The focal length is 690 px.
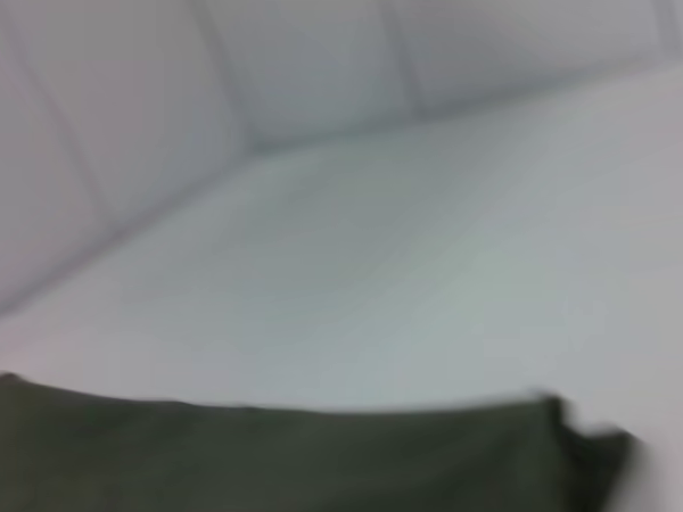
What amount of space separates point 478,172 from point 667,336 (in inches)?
17.87

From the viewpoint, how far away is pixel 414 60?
3.632ft

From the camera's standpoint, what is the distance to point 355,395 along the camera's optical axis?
454 mm

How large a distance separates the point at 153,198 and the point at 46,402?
24.85 inches

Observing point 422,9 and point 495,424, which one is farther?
point 422,9

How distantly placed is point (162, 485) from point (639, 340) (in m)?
0.302

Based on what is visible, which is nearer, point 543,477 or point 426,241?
point 543,477

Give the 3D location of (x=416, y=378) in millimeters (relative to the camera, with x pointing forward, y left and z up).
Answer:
(448, -49, -80)

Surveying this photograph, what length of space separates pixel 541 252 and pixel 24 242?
2.471 ft

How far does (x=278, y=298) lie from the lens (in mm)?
670

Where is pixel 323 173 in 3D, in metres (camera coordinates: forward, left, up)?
(1.100, 0.028, 0.132)

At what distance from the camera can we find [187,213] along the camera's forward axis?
119.0 cm

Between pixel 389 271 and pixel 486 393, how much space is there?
0.791 feet

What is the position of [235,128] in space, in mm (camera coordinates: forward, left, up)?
(1329, 204, 246)

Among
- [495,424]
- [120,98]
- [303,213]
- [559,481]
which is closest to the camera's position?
[559,481]

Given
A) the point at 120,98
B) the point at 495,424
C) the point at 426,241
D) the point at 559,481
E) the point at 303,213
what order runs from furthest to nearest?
the point at 120,98 → the point at 303,213 → the point at 426,241 → the point at 495,424 → the point at 559,481

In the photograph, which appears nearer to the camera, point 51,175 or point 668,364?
point 668,364

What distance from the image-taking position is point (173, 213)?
3.945 feet

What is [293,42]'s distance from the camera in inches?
48.03

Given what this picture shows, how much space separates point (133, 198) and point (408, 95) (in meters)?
0.484

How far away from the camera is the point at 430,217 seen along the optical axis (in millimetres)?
734

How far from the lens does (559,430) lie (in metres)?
0.343

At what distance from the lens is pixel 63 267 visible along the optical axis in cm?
103.9
